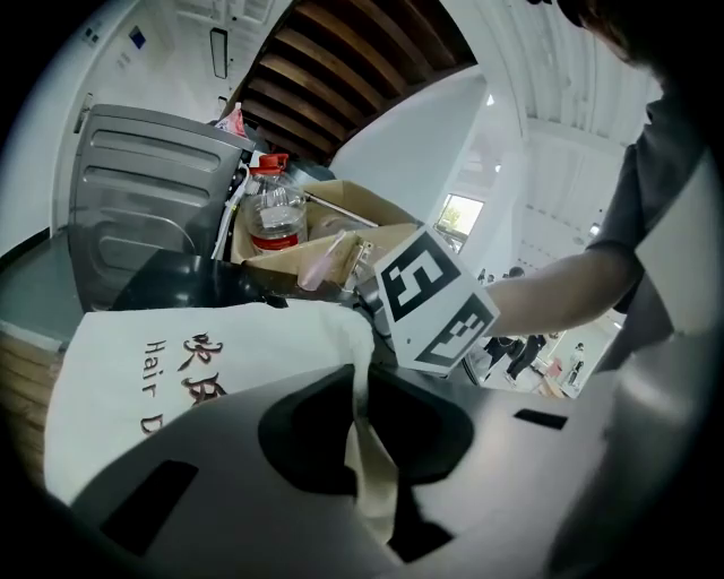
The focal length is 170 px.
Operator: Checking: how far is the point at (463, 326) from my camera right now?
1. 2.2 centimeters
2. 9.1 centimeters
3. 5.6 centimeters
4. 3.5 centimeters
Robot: 2. 9.1 centimeters
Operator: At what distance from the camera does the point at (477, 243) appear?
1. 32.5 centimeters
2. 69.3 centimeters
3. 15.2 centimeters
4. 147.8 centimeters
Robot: 4. 147.8 centimeters
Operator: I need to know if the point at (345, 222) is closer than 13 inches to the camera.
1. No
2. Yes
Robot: 1. No
